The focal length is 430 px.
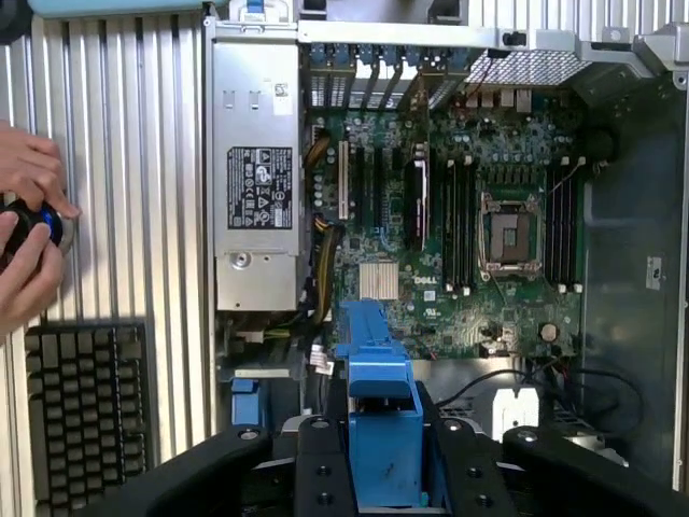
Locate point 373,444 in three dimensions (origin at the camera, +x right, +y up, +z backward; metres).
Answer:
(0.008, -0.048, -0.112)

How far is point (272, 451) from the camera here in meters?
0.10

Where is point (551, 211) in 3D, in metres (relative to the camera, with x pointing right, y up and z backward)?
(0.246, 0.061, -0.499)

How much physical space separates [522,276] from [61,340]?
528 mm

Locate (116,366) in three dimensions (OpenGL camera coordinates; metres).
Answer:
(-0.256, -0.117, -0.474)

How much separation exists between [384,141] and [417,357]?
0.831 feet

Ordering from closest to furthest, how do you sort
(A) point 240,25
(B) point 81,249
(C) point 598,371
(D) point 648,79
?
(A) point 240,25 < (D) point 648,79 < (C) point 598,371 < (B) point 81,249

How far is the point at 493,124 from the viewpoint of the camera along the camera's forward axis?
0.48m

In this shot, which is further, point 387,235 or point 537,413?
point 387,235

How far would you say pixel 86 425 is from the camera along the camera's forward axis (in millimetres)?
471

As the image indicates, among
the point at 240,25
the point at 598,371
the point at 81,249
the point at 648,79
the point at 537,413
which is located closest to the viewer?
the point at 240,25

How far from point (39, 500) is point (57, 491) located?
0.93 inches

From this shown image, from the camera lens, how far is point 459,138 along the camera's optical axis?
0.48m

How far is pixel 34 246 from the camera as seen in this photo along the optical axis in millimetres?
430

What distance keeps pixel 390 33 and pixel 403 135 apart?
0.17 meters

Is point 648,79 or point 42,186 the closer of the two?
point 648,79

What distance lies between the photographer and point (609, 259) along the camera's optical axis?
461 millimetres

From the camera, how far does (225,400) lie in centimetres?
35.8

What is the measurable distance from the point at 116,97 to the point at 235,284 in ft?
1.01

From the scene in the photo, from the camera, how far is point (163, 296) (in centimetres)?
50.1

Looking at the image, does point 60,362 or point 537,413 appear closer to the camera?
point 537,413

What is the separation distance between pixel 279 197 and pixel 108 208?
0.908ft

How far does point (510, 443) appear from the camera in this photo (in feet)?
0.33
